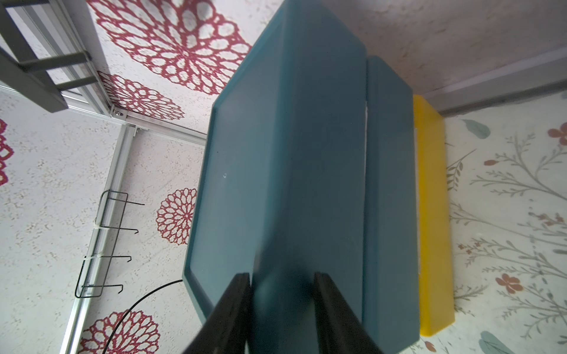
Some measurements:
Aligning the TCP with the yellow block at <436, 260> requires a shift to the right.
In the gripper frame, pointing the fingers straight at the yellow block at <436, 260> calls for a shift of 5.4 inches to the right and 2.2 inches down.
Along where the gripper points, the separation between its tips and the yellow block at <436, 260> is 2.6 inches.
